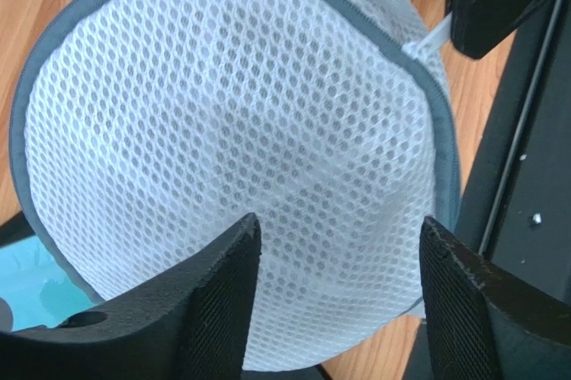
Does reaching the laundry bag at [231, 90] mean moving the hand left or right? Left, no doubt.
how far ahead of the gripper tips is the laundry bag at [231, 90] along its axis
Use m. 0.036 m from the fingertips.
